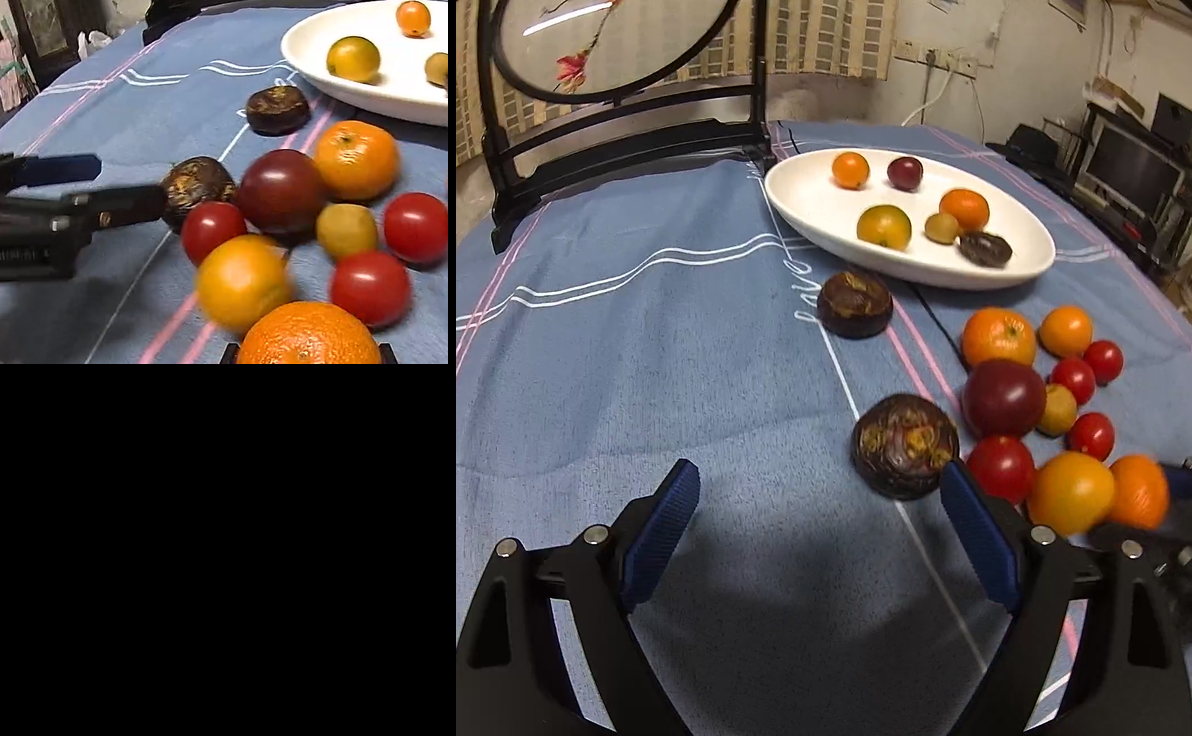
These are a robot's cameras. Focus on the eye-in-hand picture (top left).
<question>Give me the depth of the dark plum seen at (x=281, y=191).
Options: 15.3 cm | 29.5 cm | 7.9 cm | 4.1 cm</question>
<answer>15.3 cm</answer>
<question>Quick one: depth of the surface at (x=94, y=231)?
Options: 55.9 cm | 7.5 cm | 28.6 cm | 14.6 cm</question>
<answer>14.6 cm</answer>
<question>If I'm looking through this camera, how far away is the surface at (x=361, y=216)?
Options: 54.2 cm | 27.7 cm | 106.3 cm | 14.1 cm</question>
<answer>14.1 cm</answer>
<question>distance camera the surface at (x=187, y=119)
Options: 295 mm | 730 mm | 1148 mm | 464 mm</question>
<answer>295 mm</answer>
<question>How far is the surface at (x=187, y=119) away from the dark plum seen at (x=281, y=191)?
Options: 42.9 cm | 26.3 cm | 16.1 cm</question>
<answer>16.1 cm</answer>
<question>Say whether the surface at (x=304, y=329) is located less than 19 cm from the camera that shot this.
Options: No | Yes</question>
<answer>Yes</answer>
